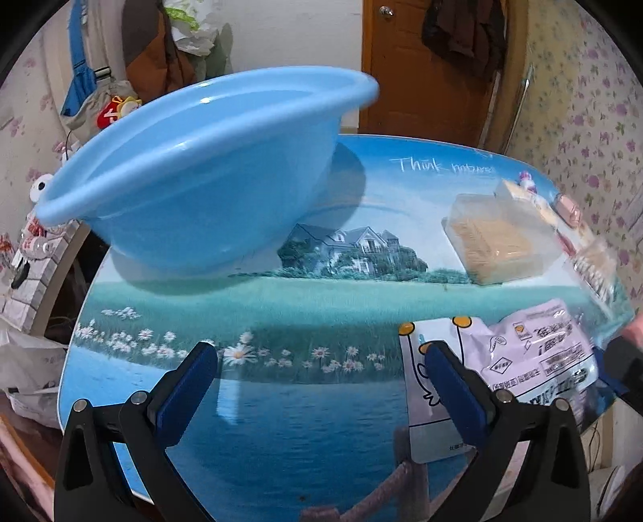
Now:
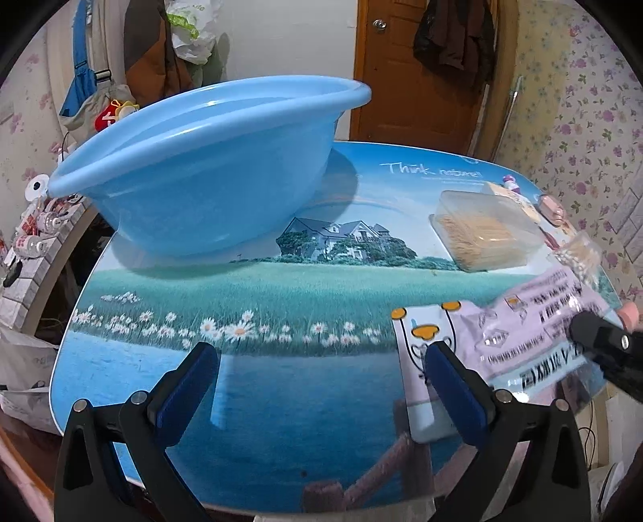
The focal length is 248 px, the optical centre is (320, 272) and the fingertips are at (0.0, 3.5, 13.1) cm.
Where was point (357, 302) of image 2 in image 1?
[361, 322]
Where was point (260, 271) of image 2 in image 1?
[260, 287]
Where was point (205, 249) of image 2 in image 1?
[204, 262]
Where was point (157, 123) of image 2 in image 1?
[155, 123]
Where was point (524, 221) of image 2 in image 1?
[540, 226]
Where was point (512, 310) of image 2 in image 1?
[518, 338]
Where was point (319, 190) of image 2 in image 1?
[324, 191]
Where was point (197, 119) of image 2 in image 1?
[195, 126]
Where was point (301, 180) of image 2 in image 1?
[303, 186]
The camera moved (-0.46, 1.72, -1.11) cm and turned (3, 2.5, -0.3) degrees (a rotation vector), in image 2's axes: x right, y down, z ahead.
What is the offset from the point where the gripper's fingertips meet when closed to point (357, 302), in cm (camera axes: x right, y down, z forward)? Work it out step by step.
In image 1: (361, 322)
Lens distortion: small
Without the rotation = (361, 322) rotated by (-3, -2.5, 0.3) degrees = (350, 336)
Parallax in y = 336 − 302 = 34 px
Pixels from centre = 336 − 272 = 64 px
Depth = (focal length × move down − pixels from centre × move ahead) / parallax = (248 × 1.72 − 64 × (-1.11)) / 34 = (426.56 − (-71.04)) / 34 = 497.6 / 34 = 14.6 cm
Right of the camera = (x − centre x) × depth / focal length = (357 − 320) × 14.6 / 248 = 2.2 cm
Down from the camera = (y − centre y) × depth / focal length = (302 − 272) × 14.6 / 248 = 1.8 cm
Offset = (right, down, depth) − fingertips = (2.2, 1.8, 14.6) − (0.0, 3.5, 13.1) = (2.2, -1.7, 1.5) cm
Between the fingers? no
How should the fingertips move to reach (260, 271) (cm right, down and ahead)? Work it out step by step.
In image 1: (260, 287)
Lens distortion: small
Without the rotation = (260, 287) rotated by (-3, -2.5, 0.3) degrees = (248, 300)
Parallax in y = 300 − 271 = 29 px
Pixels from centre = 300 − 272 = 28 px
Depth = (focal length × move down − pixels from centre × move ahead) / parallax = (248 × 1.72 − 28 × (-1.11)) / 29 = (426.56 − (-31.08)) / 29 = 457.64 / 29 = 15.8 cm
Right of the camera = (x − centre x) × depth / focal length = (260 − 320) × 15.8 / 248 = -3.8 cm
Down from the camera = (y − centre y) × depth / focal length = (271 − 272) × 15.8 / 248 = -0.1 cm
Offset = (right, down, depth) − fingertips = (-3.8, -0.1, 15.8) − (0.0, 3.5, 13.1) = (-3.8, -3.6, 2.7) cm
Between the fingers? no
